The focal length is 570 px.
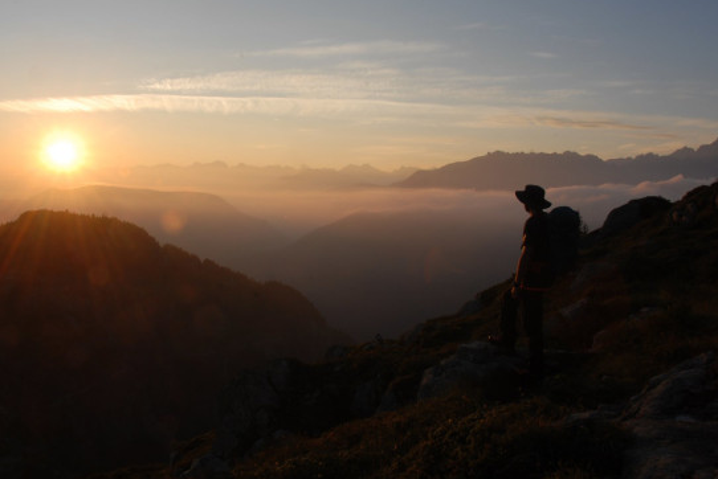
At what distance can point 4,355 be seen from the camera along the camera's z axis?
61258 mm

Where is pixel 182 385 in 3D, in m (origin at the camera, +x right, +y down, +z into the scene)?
(-23.14, 19.13, 75.18)

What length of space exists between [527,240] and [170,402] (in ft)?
224

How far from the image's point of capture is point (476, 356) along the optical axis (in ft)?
45.1

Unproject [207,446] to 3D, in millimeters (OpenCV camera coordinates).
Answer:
(-6470, 8830, 24595)

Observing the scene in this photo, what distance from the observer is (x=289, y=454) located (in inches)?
475

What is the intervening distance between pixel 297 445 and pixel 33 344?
205ft

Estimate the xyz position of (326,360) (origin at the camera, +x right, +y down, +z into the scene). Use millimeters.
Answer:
(-1358, 5047, 24086)

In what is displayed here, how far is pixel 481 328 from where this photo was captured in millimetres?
25660

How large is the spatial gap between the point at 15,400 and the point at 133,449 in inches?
501

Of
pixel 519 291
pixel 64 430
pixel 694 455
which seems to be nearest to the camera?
pixel 694 455

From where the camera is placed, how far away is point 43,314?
2643 inches

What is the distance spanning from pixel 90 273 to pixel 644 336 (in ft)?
254

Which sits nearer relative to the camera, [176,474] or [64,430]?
[176,474]

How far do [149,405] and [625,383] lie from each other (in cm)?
6743

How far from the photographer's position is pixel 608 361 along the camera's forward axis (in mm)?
12759

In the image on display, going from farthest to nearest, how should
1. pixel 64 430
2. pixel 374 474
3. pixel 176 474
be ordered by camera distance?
pixel 64 430, pixel 176 474, pixel 374 474

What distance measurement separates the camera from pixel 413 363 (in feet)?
64.1

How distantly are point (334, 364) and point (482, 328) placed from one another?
7.10 metres

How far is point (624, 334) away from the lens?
14.6m

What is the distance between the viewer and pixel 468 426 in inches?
349

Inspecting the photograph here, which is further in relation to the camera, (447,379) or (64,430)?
(64,430)

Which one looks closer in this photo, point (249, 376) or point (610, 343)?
point (610, 343)
